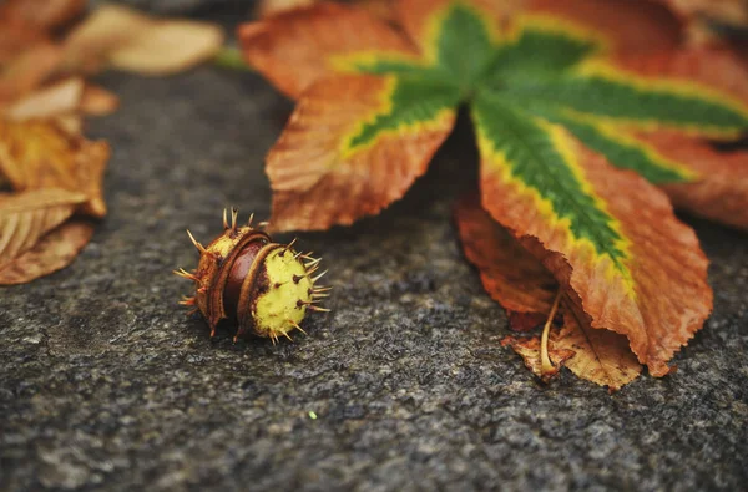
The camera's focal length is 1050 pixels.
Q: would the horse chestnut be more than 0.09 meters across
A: Nope
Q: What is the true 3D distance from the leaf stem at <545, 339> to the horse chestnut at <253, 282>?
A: About 0.104 meters
